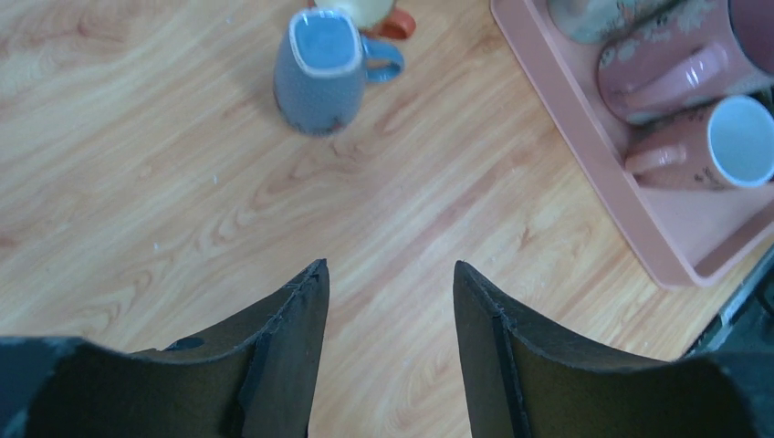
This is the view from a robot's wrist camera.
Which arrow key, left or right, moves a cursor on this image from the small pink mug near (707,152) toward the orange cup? left
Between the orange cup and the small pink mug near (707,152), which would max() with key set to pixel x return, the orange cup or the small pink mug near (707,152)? the small pink mug
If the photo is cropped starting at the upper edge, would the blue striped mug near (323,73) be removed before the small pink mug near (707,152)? yes
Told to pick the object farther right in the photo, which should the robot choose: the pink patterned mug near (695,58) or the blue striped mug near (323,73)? the pink patterned mug
